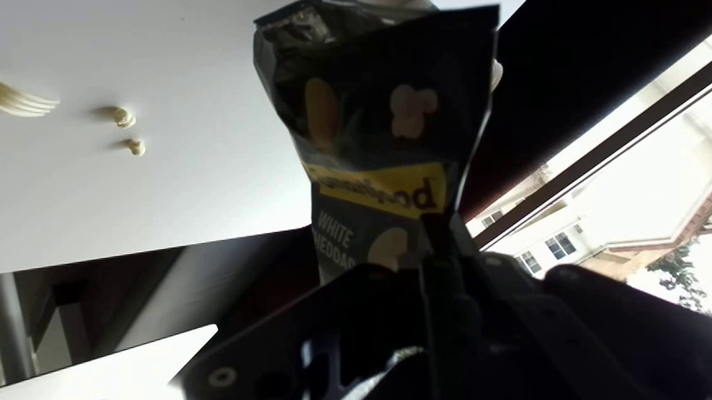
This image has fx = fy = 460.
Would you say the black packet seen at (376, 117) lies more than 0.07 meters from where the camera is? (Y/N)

Y

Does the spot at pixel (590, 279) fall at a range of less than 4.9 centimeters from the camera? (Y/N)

N

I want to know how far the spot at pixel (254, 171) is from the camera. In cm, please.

About 67.1 centimeters from the camera.

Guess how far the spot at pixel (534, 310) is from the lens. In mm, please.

99 millimeters, roughly.

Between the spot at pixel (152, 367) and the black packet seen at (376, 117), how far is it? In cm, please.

About 136.8 centimeters, straight-line.

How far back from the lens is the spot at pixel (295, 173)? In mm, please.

Roughly 739 millimeters.

